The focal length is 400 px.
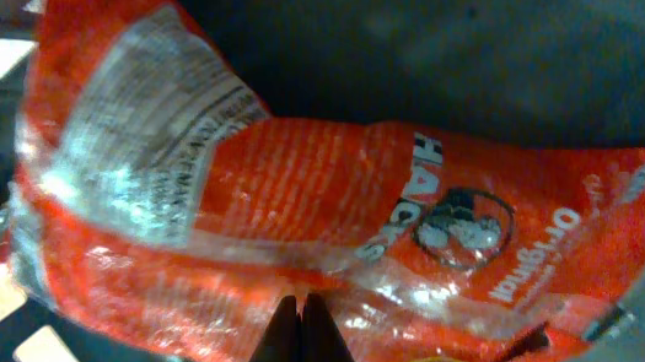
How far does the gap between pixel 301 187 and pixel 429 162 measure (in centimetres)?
2.3

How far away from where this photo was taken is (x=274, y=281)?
0.270 feet

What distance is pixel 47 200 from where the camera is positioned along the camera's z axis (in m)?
0.076

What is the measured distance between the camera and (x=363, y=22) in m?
0.097

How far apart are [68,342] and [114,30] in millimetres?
116

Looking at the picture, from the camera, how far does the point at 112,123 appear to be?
7.0 cm

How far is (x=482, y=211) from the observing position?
0.248 feet

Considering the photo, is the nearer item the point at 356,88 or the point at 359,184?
the point at 359,184

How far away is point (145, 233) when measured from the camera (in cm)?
7.4

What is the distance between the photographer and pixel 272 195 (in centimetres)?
6.9

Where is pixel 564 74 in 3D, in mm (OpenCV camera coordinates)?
(55, -25, 93)

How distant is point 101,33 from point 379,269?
0.070 m

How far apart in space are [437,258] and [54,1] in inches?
3.53

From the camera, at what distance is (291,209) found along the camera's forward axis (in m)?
0.071

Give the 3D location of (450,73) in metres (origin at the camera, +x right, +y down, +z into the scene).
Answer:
(0.031, -0.026, 0.097)

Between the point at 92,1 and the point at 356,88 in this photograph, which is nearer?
the point at 92,1

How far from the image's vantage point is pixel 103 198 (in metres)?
0.072

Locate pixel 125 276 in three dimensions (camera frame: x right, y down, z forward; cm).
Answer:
(-4.1, 2.0, 8.2)

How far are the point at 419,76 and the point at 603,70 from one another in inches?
1.58

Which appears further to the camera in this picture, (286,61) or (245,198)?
(286,61)

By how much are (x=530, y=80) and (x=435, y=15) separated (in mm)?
27
